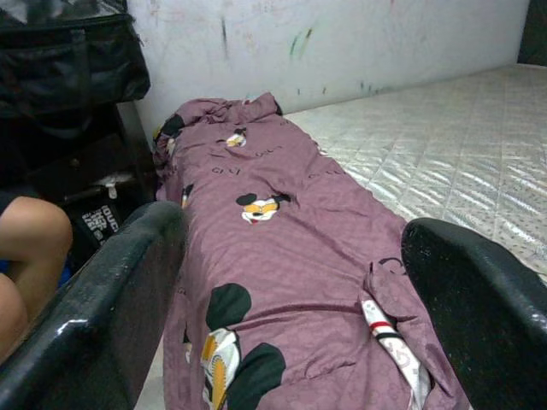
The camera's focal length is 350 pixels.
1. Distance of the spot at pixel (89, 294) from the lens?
~2.3 inches
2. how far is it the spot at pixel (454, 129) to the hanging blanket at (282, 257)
~30.2 inches
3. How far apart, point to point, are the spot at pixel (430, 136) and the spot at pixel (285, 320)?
~31.3 inches
